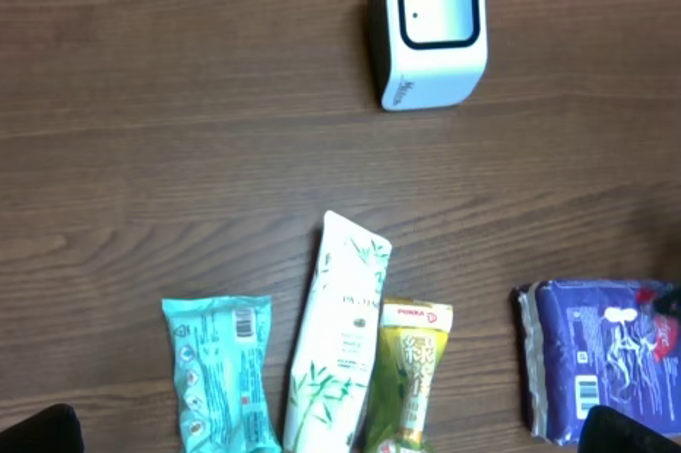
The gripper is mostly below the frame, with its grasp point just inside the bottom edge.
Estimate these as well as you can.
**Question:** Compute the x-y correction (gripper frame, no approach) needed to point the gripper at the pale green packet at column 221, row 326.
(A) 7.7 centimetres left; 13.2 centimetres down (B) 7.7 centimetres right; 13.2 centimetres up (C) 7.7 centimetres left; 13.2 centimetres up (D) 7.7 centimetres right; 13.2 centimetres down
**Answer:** A

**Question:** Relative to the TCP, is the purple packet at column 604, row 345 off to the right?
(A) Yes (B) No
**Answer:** A

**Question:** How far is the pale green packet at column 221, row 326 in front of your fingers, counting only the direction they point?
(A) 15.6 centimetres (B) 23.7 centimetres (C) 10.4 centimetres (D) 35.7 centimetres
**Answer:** B

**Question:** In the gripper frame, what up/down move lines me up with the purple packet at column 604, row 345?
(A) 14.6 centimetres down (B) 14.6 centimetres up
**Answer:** A

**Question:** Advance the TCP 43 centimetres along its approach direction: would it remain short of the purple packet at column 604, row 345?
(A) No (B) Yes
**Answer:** A

